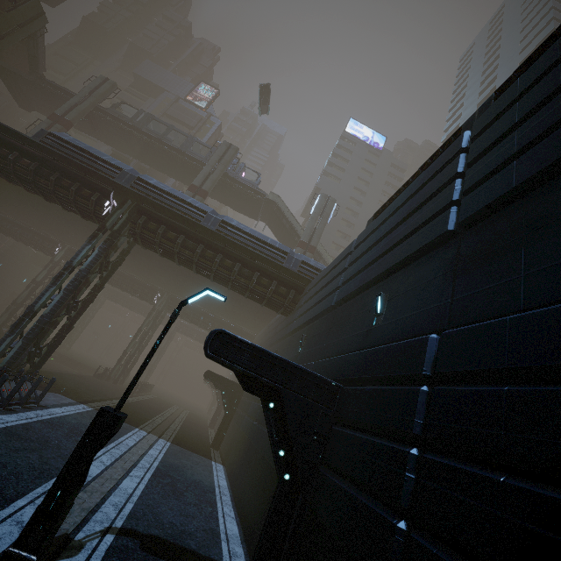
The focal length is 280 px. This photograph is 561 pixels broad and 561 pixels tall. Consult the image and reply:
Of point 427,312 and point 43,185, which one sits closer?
point 427,312

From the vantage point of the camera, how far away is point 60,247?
35469 mm

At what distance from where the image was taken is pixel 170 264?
26469mm

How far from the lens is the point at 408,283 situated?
697cm

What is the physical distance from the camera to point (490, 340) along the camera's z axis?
3779 mm

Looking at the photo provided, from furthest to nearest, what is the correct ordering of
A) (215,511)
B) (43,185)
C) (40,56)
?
(40,56) → (43,185) → (215,511)

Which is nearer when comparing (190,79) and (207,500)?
(207,500)

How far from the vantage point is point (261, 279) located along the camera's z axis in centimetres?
1852

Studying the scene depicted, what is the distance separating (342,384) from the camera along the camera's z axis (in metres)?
7.65

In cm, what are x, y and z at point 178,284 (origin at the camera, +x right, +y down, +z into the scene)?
(-1138, 44, 3125)

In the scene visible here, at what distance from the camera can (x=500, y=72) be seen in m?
39.2

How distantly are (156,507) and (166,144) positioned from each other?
37186 millimetres

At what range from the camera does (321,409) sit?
6.72 m

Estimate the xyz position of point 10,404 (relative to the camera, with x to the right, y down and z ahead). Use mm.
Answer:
(-10763, 4937, 11164)

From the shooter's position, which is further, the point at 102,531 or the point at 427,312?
the point at 102,531

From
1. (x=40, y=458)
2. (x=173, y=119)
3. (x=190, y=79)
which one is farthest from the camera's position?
(x=190, y=79)

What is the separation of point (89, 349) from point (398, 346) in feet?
252

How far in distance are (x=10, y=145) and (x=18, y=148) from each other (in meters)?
0.50

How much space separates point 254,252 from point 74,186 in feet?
39.0

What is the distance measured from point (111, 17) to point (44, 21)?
55.6 meters

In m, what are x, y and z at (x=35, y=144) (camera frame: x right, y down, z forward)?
(-15.01, -8.35, 17.19)

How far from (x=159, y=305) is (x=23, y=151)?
2307 centimetres

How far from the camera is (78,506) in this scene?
6.88 meters
